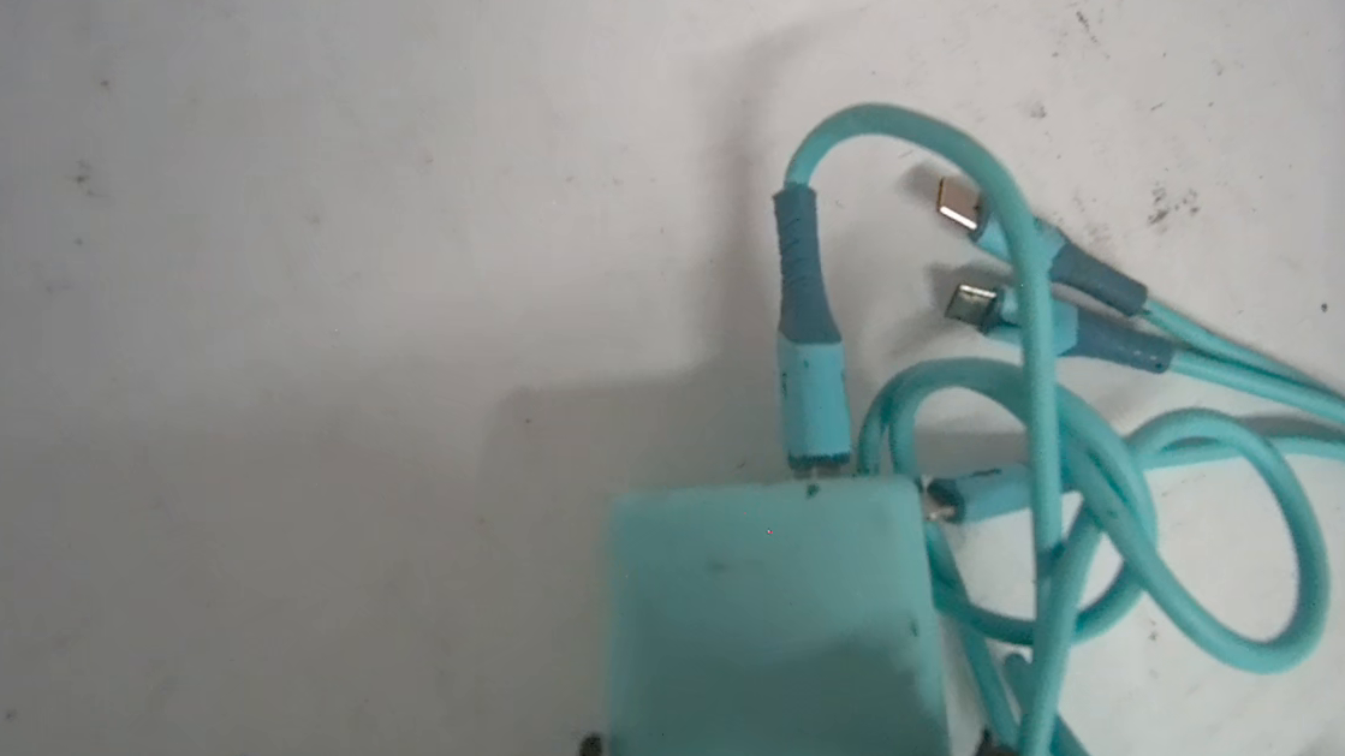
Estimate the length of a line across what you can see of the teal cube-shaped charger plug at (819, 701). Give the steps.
True span ≈ 3.7 cm
Edge pixels: (610, 717), (942, 692)
Span in pixels = √((942 − 610)² + (717 − 692)²) = 333 px
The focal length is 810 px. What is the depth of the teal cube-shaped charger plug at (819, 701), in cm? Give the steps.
Depth = focal length × true span ÷ span in pixels = 810 × 3.7 ÷ 333 = 9.0 cm
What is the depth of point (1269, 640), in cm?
13.4
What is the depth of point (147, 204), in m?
0.115
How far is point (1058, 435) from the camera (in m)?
0.113
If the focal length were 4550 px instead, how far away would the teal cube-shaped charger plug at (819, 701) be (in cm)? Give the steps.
Depth = focal length × true span ÷ span in pixels = 4550 × 3.7 ÷ 333 = 50.6 cm
